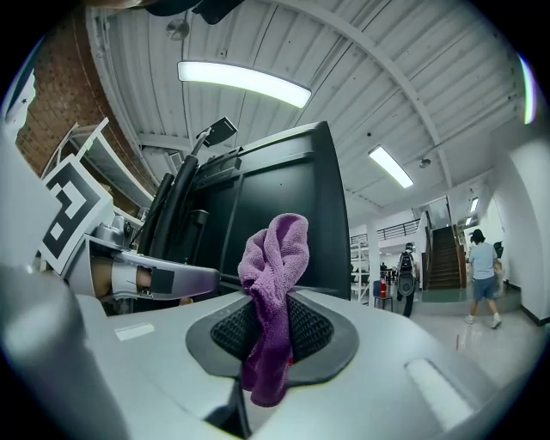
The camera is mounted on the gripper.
Taking depth into account, pixel (205, 122) and pixel (284, 244) are 220.9 centimetres apart.
Pixel (351, 185) and pixel (338, 234) are 287.4 centimetres apart.
In this image, the depth of pixel (205, 122) is roughly 146.0 centimetres.
